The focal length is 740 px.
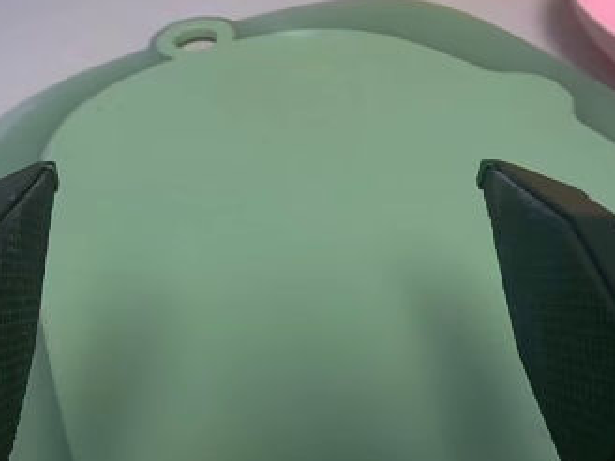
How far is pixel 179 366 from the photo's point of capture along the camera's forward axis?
18.2 centimetres

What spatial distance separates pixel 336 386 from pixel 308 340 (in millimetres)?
15

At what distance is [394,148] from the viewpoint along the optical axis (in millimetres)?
243

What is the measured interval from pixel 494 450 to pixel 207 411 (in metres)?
0.061

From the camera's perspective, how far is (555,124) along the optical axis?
24.7 cm

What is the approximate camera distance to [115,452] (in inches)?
6.50

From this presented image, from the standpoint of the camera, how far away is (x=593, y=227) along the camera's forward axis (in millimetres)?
103

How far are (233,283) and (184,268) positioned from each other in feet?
0.050

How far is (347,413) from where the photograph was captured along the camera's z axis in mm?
171

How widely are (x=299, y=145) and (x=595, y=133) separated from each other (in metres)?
0.093

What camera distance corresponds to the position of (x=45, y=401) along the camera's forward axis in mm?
177

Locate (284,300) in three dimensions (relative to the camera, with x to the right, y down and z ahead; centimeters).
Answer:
(-0.7, 1.8, 19.6)

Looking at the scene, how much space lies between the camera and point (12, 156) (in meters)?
0.251

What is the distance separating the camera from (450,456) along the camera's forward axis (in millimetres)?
163

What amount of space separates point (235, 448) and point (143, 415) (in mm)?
23

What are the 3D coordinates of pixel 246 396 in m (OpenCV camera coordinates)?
(-0.014, 0.038, 0.175)

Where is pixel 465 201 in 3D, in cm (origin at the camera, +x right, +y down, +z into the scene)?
(4.5, -0.9, 22.3)

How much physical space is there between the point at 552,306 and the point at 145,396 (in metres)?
0.103
